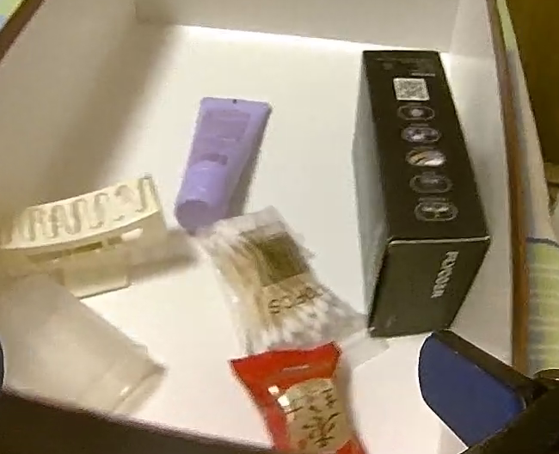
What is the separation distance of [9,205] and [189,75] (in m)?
0.17

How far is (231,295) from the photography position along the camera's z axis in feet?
1.11

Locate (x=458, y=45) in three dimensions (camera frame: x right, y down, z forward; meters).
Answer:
(0.126, -0.123, 0.421)

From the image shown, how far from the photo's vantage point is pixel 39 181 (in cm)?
35.6

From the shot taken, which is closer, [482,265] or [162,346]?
[482,265]

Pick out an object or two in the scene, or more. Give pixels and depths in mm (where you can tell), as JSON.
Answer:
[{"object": "purple tube", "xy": [216, 159], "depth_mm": 363}, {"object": "cotton swab pack", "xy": [273, 274], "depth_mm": 313}, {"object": "red snack packet", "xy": [299, 406], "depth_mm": 272}, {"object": "black carton", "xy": [419, 190], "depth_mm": 278}, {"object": "clear cup", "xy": [74, 345]}]

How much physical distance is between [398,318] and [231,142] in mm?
147

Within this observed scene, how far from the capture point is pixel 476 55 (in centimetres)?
34.3

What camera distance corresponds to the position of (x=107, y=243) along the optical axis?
1.058ft

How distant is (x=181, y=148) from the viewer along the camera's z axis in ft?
1.32

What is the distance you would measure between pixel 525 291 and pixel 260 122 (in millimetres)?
237

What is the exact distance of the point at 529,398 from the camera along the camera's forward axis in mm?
94

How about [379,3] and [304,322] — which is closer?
[304,322]

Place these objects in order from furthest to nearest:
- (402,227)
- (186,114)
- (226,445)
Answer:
(186,114) → (402,227) → (226,445)

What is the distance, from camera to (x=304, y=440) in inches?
10.56

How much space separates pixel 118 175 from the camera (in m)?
0.39

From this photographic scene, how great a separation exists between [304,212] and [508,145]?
145 millimetres

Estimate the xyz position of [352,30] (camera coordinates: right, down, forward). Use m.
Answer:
(0.055, -0.142, 0.454)
